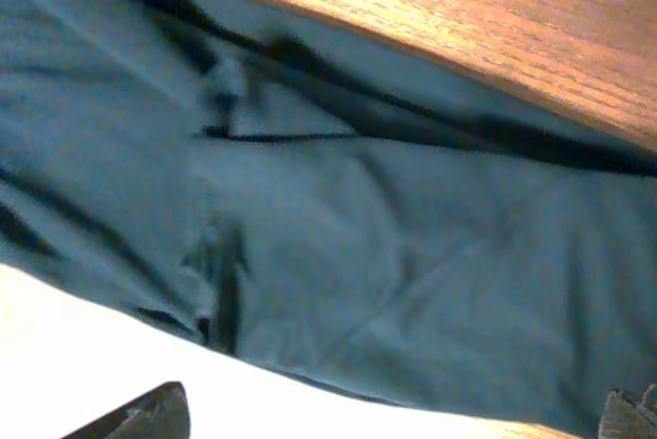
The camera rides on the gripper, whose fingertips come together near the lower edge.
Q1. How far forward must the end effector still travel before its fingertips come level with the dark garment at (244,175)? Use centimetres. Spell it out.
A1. seventeen centimetres

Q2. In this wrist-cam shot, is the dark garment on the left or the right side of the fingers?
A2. left

